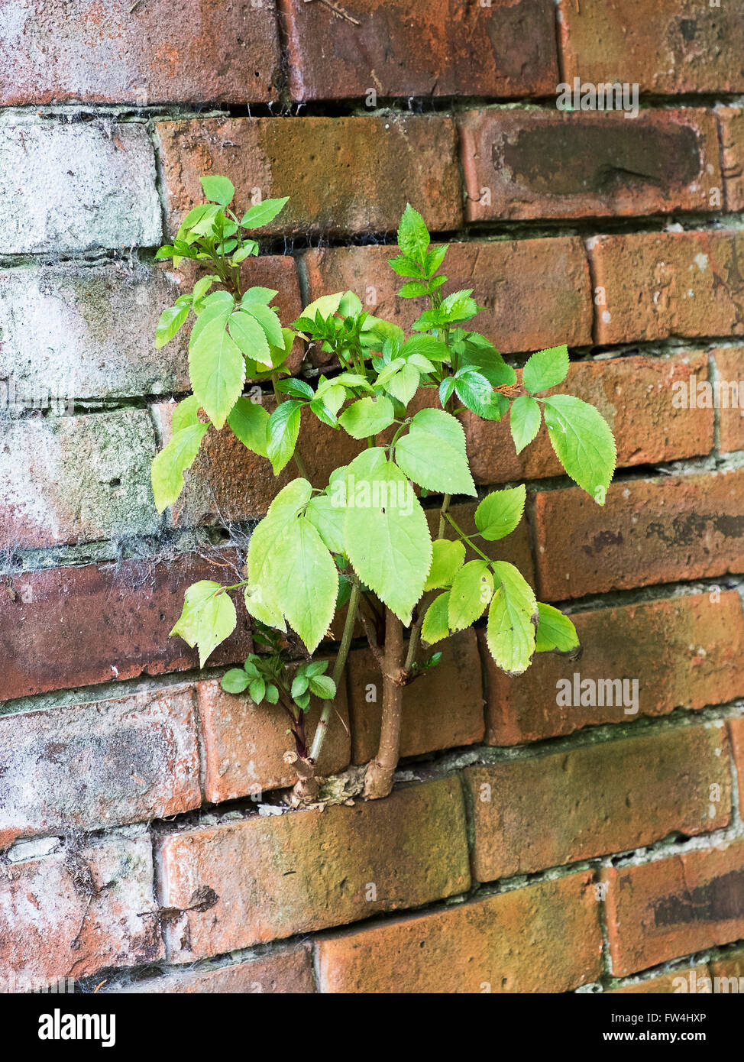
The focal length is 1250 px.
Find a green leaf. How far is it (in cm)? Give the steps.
Location: (386, 532)
Edge pixels: (368, 449), (409, 621)
Apparent span = sqrt((409 - 368)**2 + (621 - 449)**2) = 177 px
True span ~ 10.4 cm
Depth = focal length * true span / apparent span = 1250 * 10.4 / 177 = 73.4 cm
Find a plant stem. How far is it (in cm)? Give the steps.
Location: (337, 672)
Edge pixels: (313, 762), (357, 583)
Apparent span = sqrt((357 - 313)**2 + (762 - 583)**2) = 184 px
True span ~ 13.3 cm
Depth = focal length * true span / apparent span = 1250 * 13.3 / 184 = 90.4 cm
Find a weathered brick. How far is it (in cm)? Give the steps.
Location: (312, 868)
Edge pixels: (163, 904), (463, 832)
Apparent span = sqrt((463 - 163)**2 + (904 - 832)**2) = 309 px
True span ~ 23.1 cm
Depth = focal length * true span / apparent span = 1250 * 23.1 / 309 = 93.4 cm
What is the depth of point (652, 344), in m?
1.036
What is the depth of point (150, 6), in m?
0.900
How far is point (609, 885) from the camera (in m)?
1.016
